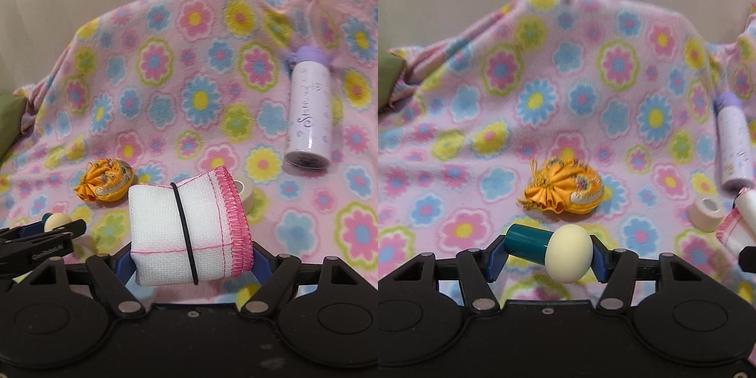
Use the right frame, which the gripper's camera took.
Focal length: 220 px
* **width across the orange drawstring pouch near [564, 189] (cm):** 8.1
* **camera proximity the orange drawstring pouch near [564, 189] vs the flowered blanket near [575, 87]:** orange drawstring pouch
